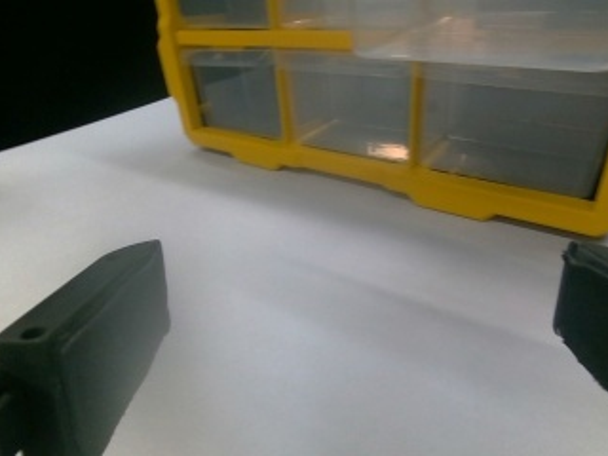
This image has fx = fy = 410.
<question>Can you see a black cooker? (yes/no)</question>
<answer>no</answer>
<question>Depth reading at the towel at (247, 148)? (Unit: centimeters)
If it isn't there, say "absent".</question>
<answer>absent</answer>
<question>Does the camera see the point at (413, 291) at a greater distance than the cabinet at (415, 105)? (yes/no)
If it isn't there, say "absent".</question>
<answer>no</answer>
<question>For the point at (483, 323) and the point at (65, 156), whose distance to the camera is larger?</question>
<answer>the point at (65, 156)</answer>
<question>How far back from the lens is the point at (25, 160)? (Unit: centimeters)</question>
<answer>47.9 centimeters</answer>
